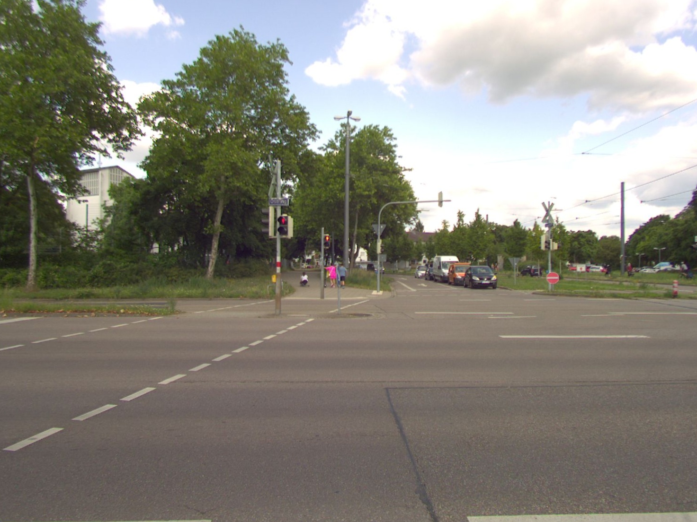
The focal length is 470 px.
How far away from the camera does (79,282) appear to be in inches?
1068

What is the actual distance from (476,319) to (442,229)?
48495 millimetres

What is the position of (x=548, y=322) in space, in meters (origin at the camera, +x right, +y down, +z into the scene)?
(5.00, 1.50, 12.02)

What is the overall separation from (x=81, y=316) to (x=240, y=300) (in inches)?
344

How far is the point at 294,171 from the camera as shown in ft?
87.0

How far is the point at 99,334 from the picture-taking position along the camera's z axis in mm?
9626

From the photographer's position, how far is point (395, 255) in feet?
261

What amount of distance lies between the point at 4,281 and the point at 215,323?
20513 millimetres

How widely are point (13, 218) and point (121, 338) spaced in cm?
2373

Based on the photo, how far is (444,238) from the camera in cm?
6021

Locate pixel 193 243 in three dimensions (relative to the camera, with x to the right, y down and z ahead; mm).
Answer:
(-11179, -1270, 33826)

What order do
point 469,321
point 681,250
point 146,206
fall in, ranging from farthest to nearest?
point 681,250, point 146,206, point 469,321

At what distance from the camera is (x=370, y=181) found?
36.2 m

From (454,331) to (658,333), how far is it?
4.20m

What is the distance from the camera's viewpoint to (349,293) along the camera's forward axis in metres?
27.6

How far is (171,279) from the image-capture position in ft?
95.8

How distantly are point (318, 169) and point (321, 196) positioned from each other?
37.8 ft

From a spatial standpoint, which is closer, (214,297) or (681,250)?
(214,297)

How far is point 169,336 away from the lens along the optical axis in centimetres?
941

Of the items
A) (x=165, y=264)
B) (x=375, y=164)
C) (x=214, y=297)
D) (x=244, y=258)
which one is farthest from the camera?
(x=244, y=258)

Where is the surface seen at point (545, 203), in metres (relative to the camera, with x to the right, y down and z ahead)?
(11.61, -3.34, 28.24)

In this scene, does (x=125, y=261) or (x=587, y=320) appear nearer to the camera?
(x=587, y=320)

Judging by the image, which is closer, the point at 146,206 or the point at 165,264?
the point at 165,264
